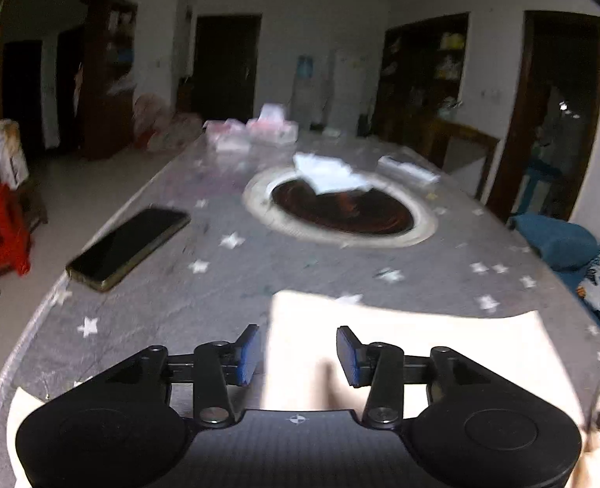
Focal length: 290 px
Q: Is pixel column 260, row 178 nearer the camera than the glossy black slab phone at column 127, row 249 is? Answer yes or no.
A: No
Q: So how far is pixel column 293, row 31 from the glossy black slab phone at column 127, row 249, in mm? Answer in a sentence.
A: The direct distance between pixel column 293, row 31 and the glossy black slab phone at column 127, row 249 works out to 4823 mm.
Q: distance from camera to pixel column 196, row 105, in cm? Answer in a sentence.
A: From the lens, pixel column 196, row 105 is about 410.4 cm away.
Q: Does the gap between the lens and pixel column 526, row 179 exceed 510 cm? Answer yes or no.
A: No
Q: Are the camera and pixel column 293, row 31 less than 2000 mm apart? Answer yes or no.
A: No
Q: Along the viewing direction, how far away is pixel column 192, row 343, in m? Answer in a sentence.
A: From where the picture was taken, pixel column 192, row 343 is about 0.199 m away.
